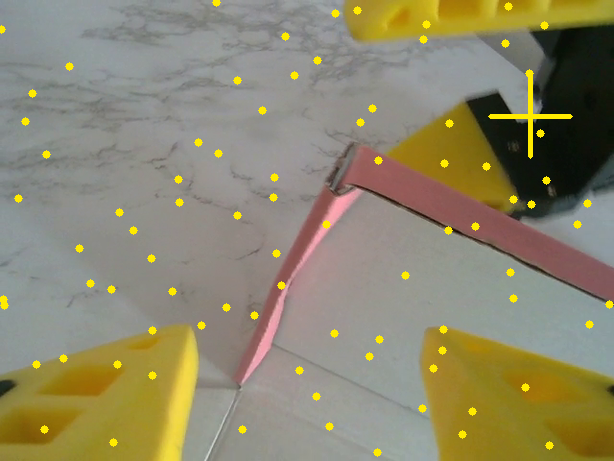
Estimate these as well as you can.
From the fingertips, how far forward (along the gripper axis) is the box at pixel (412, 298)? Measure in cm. Approximately 4.4 cm.
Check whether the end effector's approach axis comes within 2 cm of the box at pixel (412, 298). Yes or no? no
